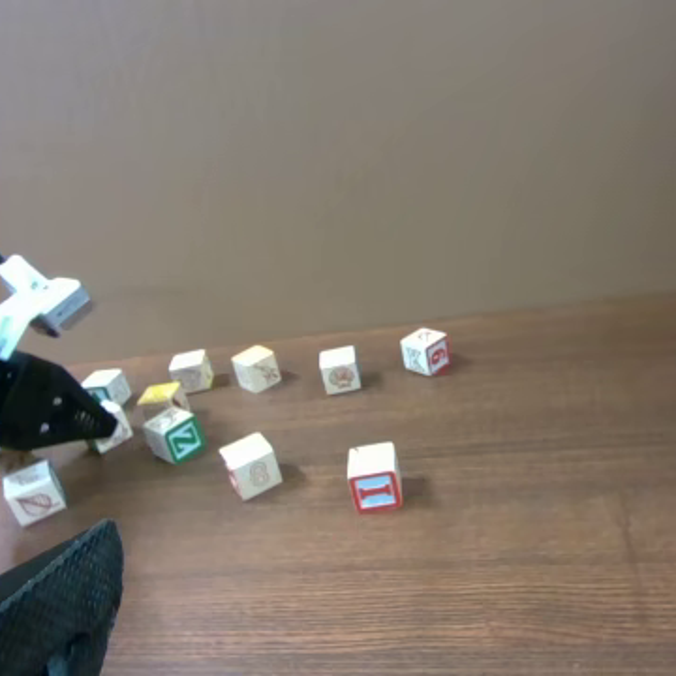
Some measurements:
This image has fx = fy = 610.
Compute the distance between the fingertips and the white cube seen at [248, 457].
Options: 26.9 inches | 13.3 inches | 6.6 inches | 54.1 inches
13.3 inches
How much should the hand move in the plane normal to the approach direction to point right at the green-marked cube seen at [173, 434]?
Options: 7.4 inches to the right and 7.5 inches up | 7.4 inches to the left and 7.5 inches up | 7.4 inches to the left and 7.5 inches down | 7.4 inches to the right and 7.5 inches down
7.4 inches to the left and 7.5 inches down
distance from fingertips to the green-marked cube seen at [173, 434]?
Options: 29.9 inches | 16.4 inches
16.4 inches
